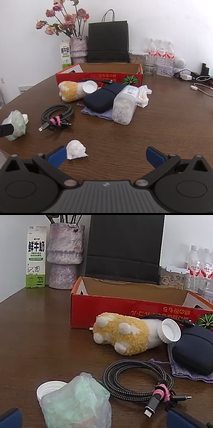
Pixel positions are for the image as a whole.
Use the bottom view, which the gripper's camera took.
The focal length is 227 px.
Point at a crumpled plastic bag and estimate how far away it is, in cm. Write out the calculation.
Pixel: (76, 413)
Endpoints: (45, 422), (109, 401)
Apparent size = √((109 - 45)² + (422 - 401)²) = 67 px
Actual size ≈ 5.7 cm
Depth = focal length × actual size / apparent size = 227 × 5.7 / 67 = 19.3 cm
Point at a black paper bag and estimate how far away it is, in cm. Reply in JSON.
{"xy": [125, 245], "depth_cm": 71.4}
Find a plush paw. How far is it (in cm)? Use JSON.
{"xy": [125, 328], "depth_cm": 34.2}
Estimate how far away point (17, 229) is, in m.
0.793
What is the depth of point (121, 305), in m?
0.429
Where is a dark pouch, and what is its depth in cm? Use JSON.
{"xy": [196, 348], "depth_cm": 33.2}
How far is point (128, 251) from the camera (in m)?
0.722
